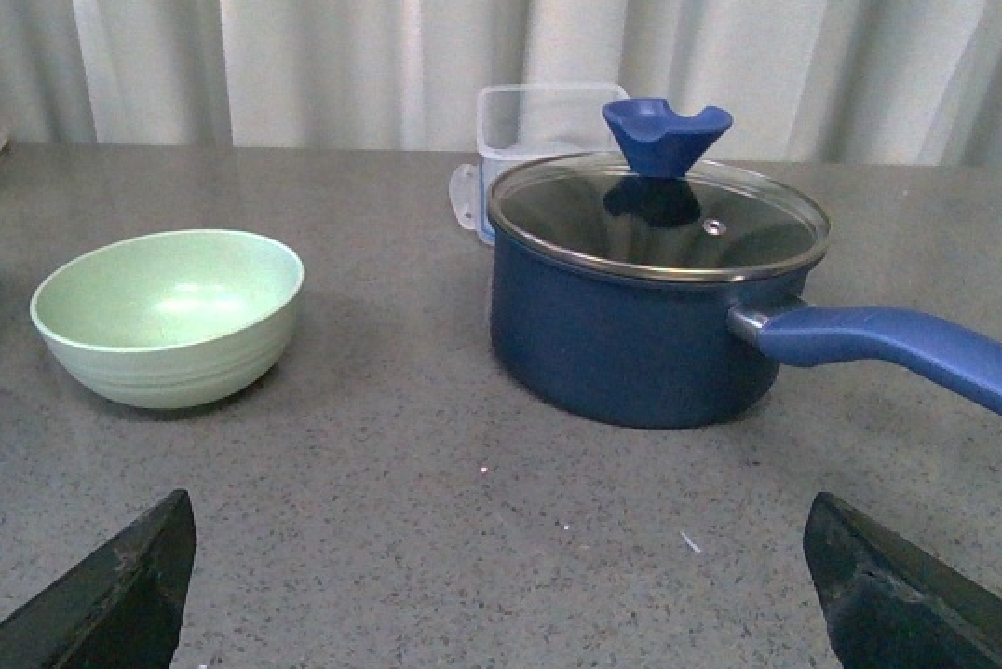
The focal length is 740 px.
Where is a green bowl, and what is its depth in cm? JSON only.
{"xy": [166, 321], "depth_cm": 44.0}
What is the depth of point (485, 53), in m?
0.728
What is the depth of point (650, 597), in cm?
28.2
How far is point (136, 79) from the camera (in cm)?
77.0
